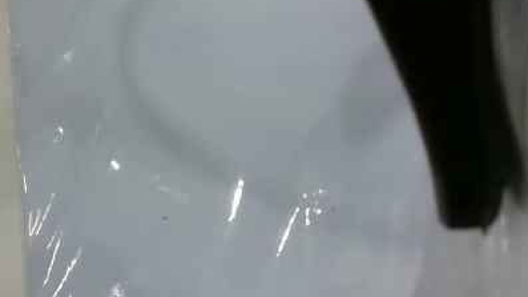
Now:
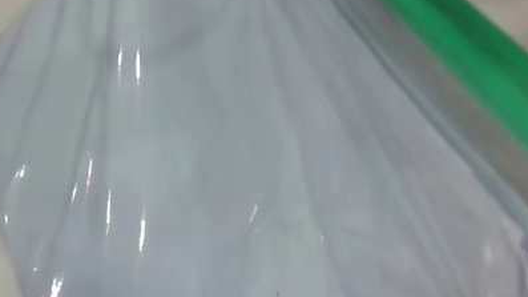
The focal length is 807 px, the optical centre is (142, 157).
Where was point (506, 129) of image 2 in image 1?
out of view
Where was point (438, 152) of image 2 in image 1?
out of view
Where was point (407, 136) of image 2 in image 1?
out of view
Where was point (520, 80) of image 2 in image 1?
out of view
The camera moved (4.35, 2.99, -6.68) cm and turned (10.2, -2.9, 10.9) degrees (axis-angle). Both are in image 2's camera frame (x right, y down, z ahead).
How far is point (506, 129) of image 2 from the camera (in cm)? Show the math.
In image 1: out of view, so can't triangulate
Depth by eye ≈ 22.3 cm
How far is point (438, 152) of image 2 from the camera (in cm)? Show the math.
In image 1: out of view, so can't triangulate
Depth by eye ≈ 23.1 cm
